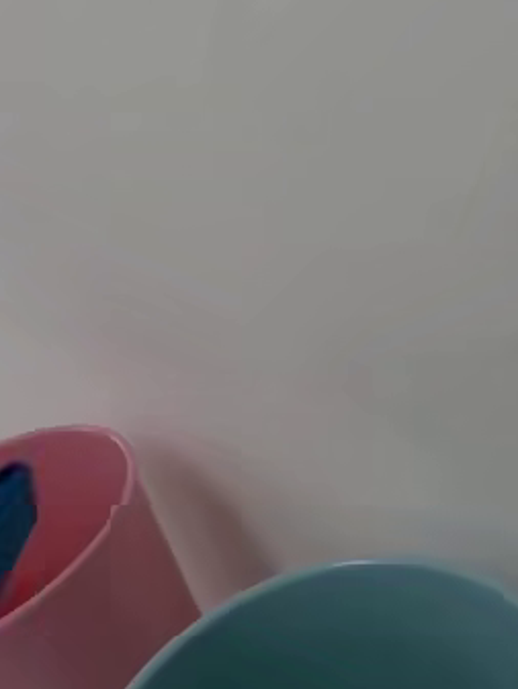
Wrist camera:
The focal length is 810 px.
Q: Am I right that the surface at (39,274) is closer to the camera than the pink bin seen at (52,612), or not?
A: No.
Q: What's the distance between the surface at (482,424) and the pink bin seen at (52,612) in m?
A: 0.20 m.
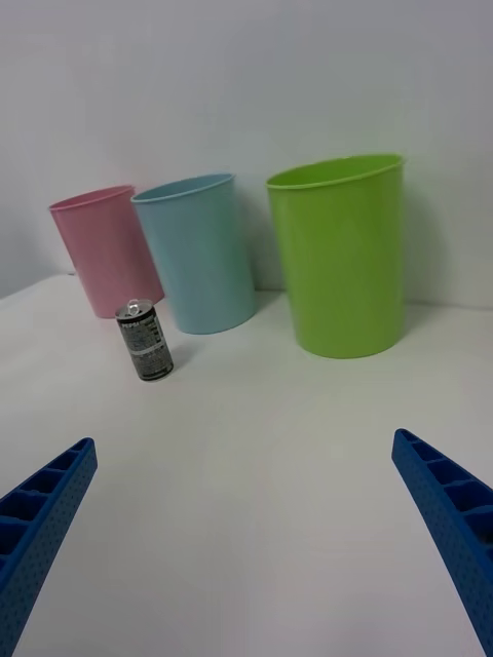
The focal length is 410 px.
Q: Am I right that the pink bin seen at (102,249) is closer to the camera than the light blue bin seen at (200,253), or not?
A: No.
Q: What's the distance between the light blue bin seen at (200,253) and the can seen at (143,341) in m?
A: 0.16 m.
